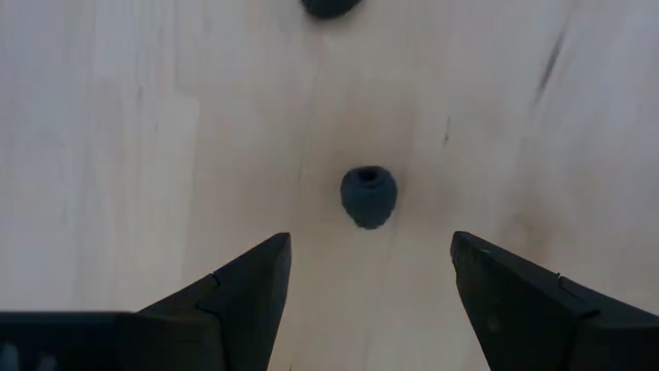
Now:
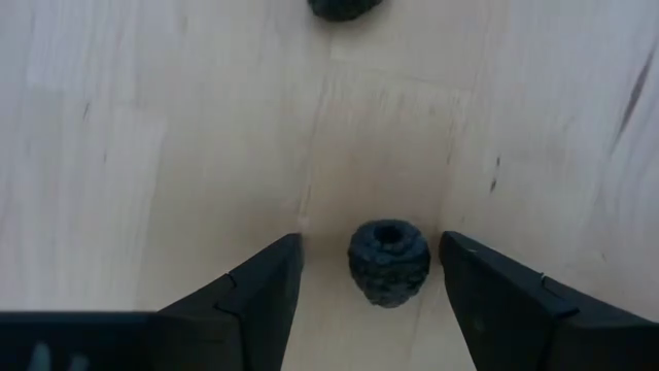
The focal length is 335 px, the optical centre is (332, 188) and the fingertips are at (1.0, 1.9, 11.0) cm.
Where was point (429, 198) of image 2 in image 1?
[398, 150]
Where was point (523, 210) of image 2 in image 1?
[467, 158]
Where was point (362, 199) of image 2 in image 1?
[349, 152]
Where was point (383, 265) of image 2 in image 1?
[363, 196]
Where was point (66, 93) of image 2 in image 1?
[122, 83]
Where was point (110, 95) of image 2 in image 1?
[159, 84]
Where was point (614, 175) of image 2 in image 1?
[536, 128]
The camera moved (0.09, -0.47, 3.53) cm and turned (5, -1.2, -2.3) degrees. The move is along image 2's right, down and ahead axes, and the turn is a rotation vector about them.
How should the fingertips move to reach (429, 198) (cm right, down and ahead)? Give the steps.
Match in image 1: (398, 150)
Lens distortion: small
Without the rotation = (398, 150) rotated by (-5, 1.2, 2.3) degrees = (406, 182)
Shift in x = 406 - 429 = -23 px
Pixels from centre = 406 - 332 = 74 px
Depth = (focal length * move right - pixels from centre * move ahead) / shift = (335 * 0.09 - 74 * 3.53) / (-23) = (30.15 - 261.22) / (-23) = -231.07 / (-23) = 10.0 cm
Right of the camera = (x - centre x) * depth / focal length = (429 - 332) * 10.0 / 335 = 2.9 cm
Down from the camera = (y - centre y) * depth / focal length = (198 - 188) * 10.0 / 335 = 0.3 cm
From the fingertips = (right, down, depth) - fingertips = (2.9, 0.3, 10.0) - (1.0, 1.9, 11.0) = (1.9, -1.6, -1.0) cm
Between the fingers? no
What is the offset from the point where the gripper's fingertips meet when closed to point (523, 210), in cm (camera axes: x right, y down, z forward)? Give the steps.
Match in image 1: (467, 158)
Lens distortion: small
Without the rotation = (467, 158) rotated by (-5, 1.2, 2.3) degrees = (475, 193)
Shift in x = 475 - 523 = -48 px
Pixels from centre = 475 - 332 = 143 px
Depth = (focal length * move right - pixels from centre * move ahead) / shift = (335 * 0.09 - 143 * 3.53) / (-48) = (30.15 - 504.79) / (-48) = -474.64 / (-48) = 9.9 cm
Right of the camera = (x - centre x) * depth / focal length = (523 - 332) * 9.9 / 335 = 5.6 cm
Down from the camera = (y - centre y) * depth / focal length = (210 - 188) * 9.9 / 335 = 0.7 cm
From the fingertips = (right, down, depth) - fingertips = (5.6, 0.7, 9.9) - (1.0, 1.9, 11.0) = (4.6, -1.2, -1.1) cm
Between the fingers? maybe
